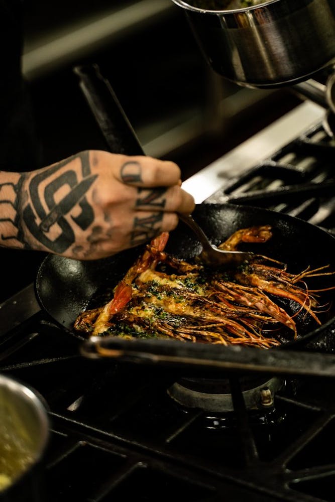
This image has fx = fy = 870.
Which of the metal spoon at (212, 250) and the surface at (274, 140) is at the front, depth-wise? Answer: The nearer one is the metal spoon at (212, 250).
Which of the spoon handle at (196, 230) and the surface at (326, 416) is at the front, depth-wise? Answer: The nearer one is the surface at (326, 416).
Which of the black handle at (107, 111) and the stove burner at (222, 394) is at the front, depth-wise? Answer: The nearer one is the stove burner.
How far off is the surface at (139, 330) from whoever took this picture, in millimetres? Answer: About 845 millimetres from the camera.
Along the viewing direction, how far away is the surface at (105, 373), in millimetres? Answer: It's roughly 800 millimetres from the lens.
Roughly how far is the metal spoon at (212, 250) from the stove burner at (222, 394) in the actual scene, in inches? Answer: Around 7.1 inches, point to point.
